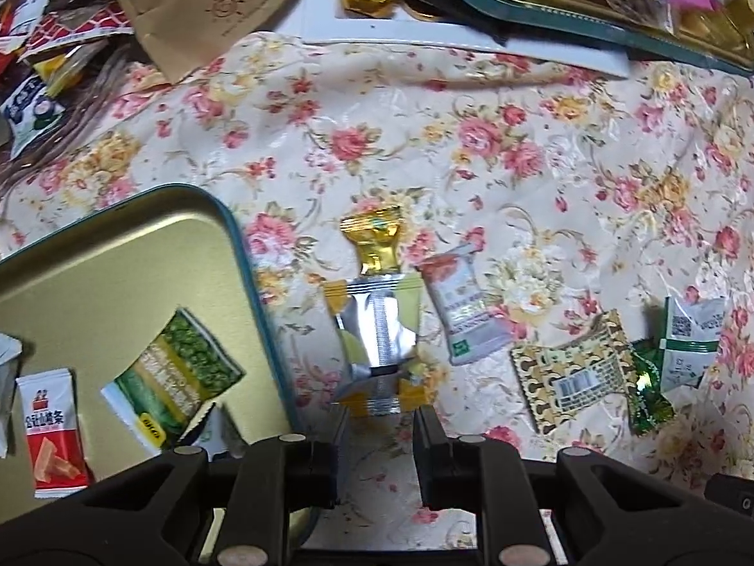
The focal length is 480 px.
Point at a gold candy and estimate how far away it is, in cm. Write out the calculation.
Position in the image: (375, 240)
Edges: (368, 210), (380, 276)
Span in the image = √((380 − 368)² + (276 − 210)²) = 67 px
Physical span ≈ 3.7 cm
Depth = focal length × physical span ÷ span in the image = 480 × 3.7 ÷ 67 = 26.5 cm
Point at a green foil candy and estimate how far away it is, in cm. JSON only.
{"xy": [647, 394], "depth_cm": 24.7}
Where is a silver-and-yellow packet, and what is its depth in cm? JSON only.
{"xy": [378, 343], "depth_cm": 24.0}
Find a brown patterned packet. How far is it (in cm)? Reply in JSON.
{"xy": [570, 378], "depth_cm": 24.4}
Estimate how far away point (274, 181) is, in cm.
26.2
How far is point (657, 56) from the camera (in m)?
0.278
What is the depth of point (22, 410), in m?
0.230
